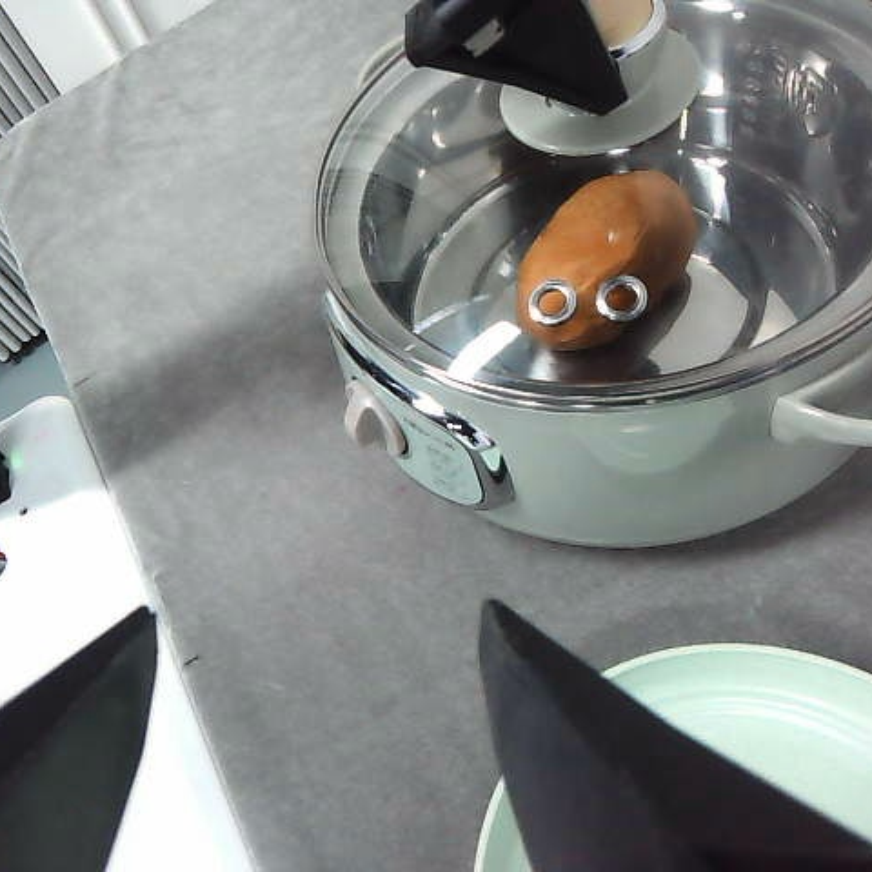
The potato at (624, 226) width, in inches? 2.4
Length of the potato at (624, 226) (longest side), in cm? 8.8
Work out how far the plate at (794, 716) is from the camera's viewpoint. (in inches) 12.6
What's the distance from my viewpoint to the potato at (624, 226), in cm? 34.8
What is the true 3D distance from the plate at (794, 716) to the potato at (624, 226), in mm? 207
